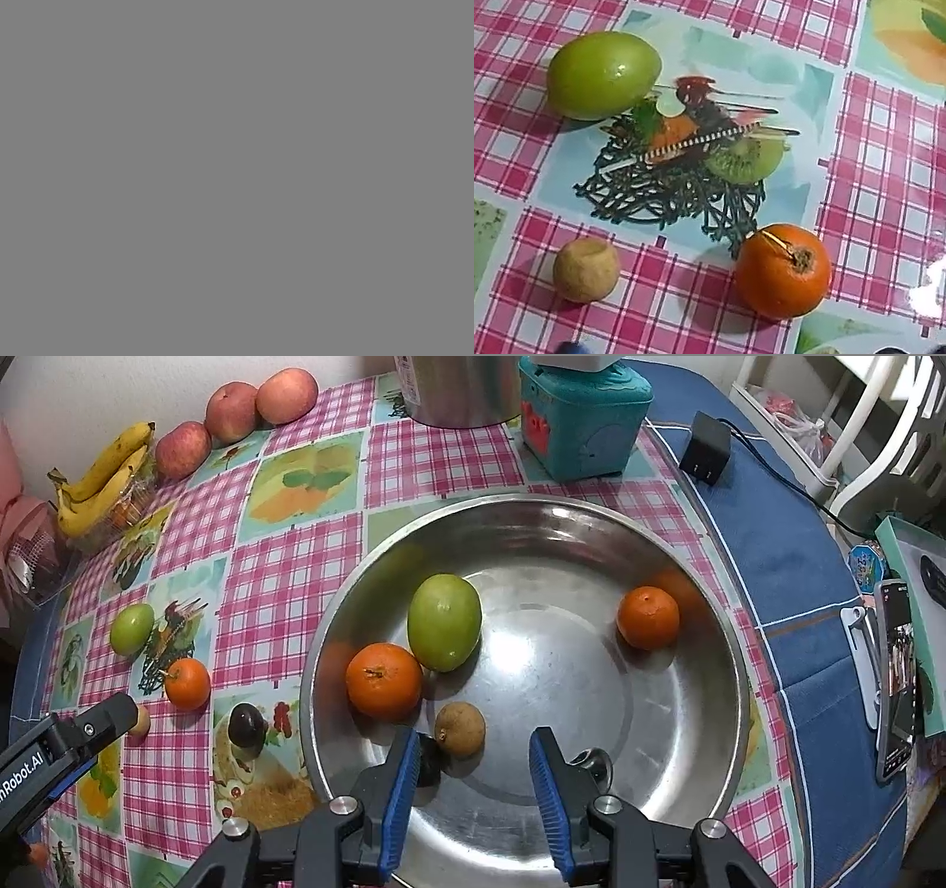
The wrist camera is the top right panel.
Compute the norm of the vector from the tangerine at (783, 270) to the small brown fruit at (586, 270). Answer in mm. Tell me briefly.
From the tangerine at (783, 270) to the small brown fruit at (586, 270) it is 71 mm.
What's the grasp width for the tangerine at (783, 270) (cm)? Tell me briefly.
Edge to edge, the tangerine at (783, 270) spans 3.7 cm.
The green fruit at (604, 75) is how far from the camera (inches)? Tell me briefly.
The camera is separated from the green fruit at (604, 75) by 7.4 in.
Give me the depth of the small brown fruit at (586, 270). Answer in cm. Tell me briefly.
Along the camera's viewing axis, the small brown fruit at (586, 270) is 16.9 cm out.
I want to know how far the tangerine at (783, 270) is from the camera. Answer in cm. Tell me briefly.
Measured from the camera, the tangerine at (783, 270) is 17.5 cm away.
